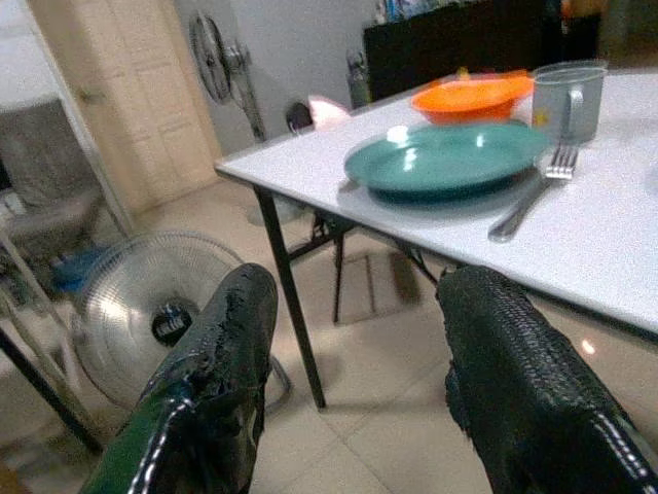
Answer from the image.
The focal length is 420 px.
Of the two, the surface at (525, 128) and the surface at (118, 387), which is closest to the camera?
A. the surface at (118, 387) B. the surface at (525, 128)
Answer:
B
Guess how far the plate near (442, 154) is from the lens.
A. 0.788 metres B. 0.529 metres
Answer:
B
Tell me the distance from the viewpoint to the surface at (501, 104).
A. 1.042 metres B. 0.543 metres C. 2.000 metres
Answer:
B
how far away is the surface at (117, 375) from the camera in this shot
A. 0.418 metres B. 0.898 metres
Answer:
B
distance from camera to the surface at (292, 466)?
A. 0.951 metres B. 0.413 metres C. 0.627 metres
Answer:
A
